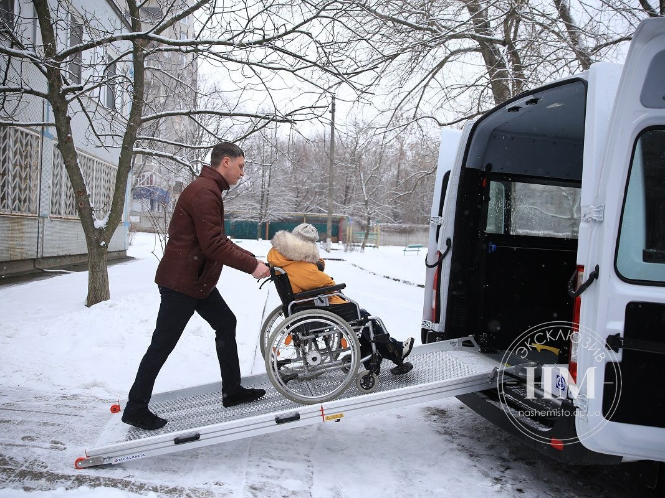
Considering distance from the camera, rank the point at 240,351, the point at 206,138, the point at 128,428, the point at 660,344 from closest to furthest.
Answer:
the point at 660,344 → the point at 128,428 → the point at 240,351 → the point at 206,138

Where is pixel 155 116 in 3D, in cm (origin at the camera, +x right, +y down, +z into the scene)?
(-280, -210, 793)

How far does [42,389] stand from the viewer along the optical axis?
4.60 m

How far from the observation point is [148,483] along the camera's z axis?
3068 mm

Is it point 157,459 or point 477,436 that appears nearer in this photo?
point 157,459

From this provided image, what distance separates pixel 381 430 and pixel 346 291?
28.1 feet

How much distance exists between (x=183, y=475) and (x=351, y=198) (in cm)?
5121

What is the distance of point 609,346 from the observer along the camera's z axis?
9.11ft

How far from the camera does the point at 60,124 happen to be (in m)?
7.16

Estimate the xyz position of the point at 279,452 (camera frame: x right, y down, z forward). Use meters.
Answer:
(-0.38, 1.45, 3.59)

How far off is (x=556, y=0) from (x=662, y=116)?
366 inches

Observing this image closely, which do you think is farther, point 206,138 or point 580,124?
point 206,138

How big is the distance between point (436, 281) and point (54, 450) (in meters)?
3.38

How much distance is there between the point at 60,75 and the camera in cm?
711

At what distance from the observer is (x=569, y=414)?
9.58 feet

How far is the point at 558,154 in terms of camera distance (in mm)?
5025

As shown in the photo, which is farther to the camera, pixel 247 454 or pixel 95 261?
pixel 95 261

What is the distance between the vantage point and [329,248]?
1248 inches

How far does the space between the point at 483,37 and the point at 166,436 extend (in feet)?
32.6

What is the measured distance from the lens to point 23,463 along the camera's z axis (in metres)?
3.14

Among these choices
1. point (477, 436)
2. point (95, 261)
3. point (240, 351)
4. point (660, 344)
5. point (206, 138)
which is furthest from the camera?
point (206, 138)

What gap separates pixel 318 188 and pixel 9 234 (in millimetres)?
42893

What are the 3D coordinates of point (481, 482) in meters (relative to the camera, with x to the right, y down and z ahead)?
(0.99, 1.55, 3.35)
